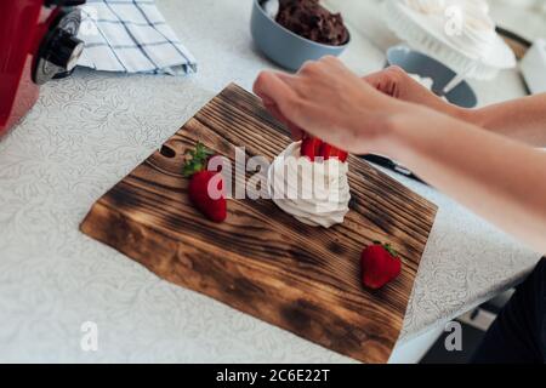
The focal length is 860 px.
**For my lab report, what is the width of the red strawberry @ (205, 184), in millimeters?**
Around 30 millimetres, I'd say.

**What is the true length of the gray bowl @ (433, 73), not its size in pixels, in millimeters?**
Around 133 millimetres, longest side.

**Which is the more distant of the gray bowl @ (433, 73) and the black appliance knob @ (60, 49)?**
I think the gray bowl.

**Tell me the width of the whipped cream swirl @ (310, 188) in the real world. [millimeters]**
80 millimetres or so.

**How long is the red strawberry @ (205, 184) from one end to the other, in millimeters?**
It's 63 millimetres long.

